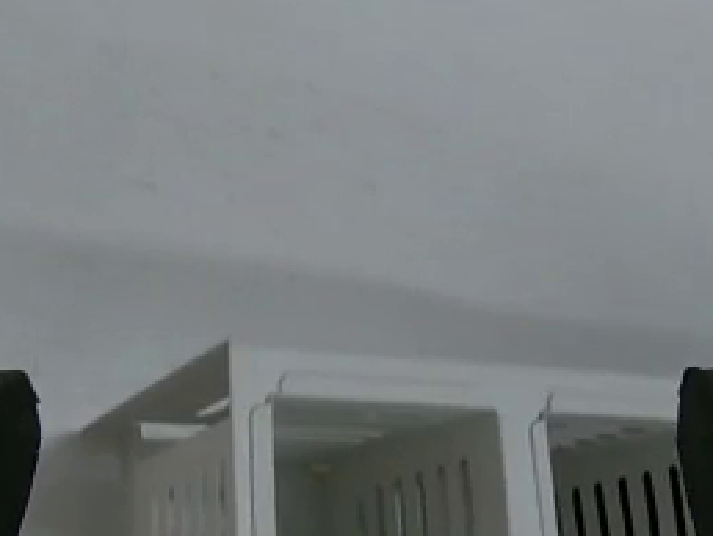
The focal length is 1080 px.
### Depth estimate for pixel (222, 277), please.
About 436 mm.

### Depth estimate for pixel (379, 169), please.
About 497 mm.

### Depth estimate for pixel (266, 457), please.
About 275 mm.

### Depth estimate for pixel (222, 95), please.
About 466 mm.

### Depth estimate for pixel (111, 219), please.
About 420 mm.

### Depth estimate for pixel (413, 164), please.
About 508 mm.

